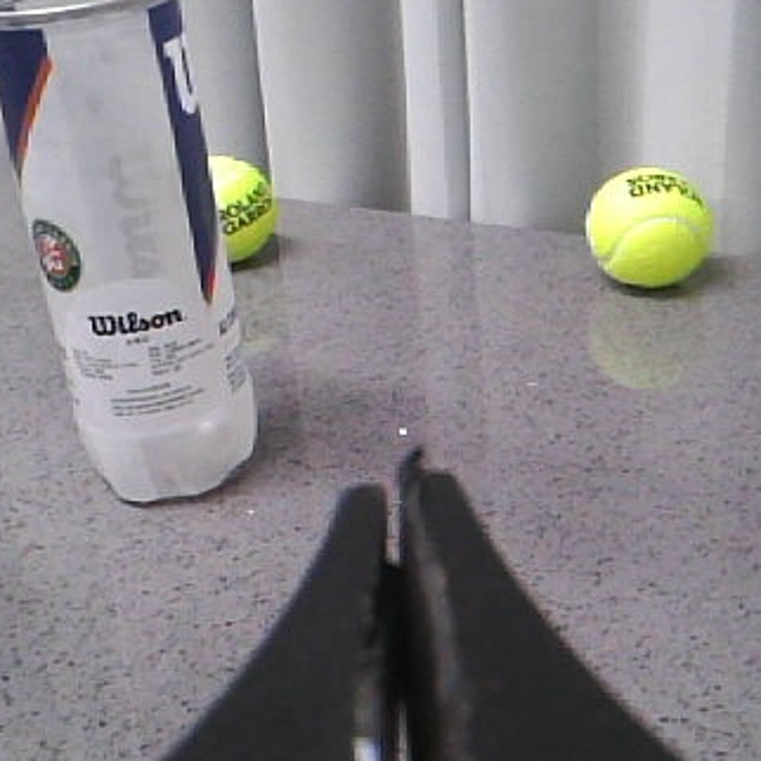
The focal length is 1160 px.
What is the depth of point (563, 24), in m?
0.718
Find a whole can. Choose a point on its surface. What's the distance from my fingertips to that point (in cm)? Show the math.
Where the fingertips would meet: pixel (410, 566), depth ≈ 11.7 cm
Whole can: pixel (86, 50), depth ≈ 40.4 cm
Ahead = object depth - fingertip depth = 40.4 - 11.7 = 28.7 cm
Right of the fingertips ≈ -10.5 cm
Down from the fingertips ≈ -10.0 cm
Total distance = √(ahead² + right² + down²) = √(28.7² + (-10.5)² + (-10.0)²) = 32.2 cm
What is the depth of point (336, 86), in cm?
81.3
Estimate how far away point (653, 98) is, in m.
0.705
